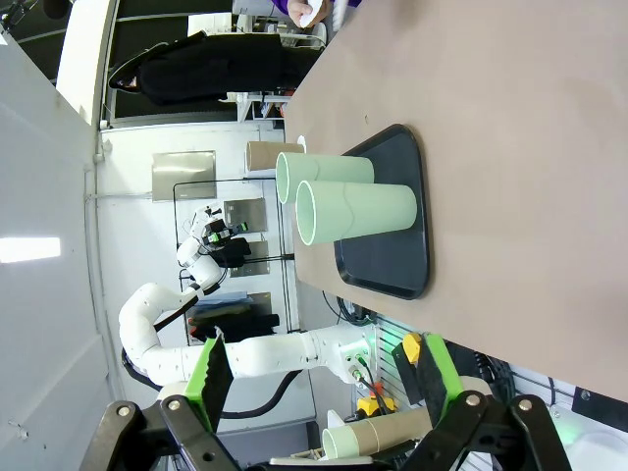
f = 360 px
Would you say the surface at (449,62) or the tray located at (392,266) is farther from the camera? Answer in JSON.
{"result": "tray located at (392,266)"}

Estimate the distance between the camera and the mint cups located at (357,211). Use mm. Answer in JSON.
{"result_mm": 458}

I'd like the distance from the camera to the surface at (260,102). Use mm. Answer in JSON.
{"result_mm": 3230}

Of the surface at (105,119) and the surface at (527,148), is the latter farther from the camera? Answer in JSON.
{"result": false}

